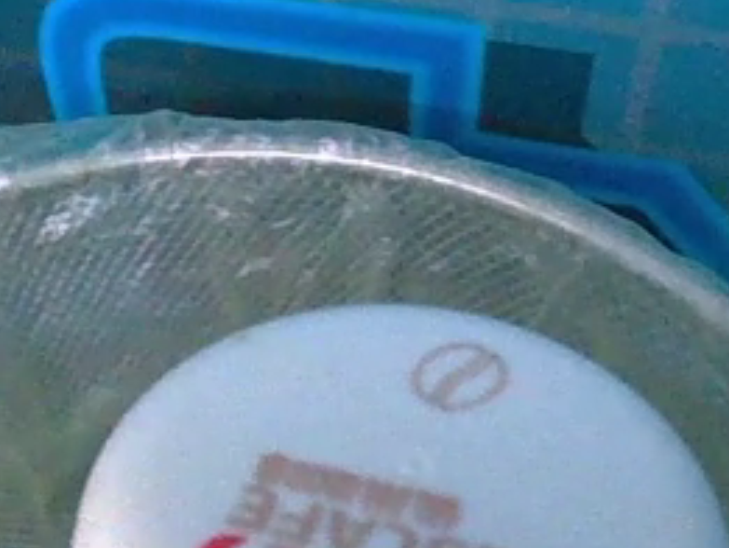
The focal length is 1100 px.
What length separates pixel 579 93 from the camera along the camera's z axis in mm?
260

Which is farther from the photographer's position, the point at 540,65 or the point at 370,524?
the point at 540,65

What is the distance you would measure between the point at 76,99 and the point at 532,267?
0.141 metres

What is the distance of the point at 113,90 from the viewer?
0.970ft

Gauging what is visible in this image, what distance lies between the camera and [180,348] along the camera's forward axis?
10.93 inches

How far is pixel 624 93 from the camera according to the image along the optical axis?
10.13 inches

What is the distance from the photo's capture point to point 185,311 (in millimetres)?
268

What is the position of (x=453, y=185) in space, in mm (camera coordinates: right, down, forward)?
(19, -19, 237)

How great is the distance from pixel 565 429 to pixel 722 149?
213 mm

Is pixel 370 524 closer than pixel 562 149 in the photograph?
Yes

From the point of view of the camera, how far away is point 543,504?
6.2 cm

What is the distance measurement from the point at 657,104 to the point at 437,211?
0.062 meters

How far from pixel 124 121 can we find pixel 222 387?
0.185m

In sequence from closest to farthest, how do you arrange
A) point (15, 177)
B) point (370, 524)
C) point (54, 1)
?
point (370, 524) < point (15, 177) < point (54, 1)

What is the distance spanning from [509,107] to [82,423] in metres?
0.135

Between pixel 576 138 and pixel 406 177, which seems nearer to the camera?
pixel 406 177

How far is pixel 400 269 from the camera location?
253mm

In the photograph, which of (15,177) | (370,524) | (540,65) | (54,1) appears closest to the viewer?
(370,524)

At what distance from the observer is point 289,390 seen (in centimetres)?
6.9

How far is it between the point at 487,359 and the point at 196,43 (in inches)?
8.72

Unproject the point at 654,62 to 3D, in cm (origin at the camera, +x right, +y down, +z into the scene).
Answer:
(6.6, -4.8, 24.9)

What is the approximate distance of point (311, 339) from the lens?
7.3 cm

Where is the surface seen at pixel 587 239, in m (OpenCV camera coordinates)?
(0.046, -0.007, 0.227)
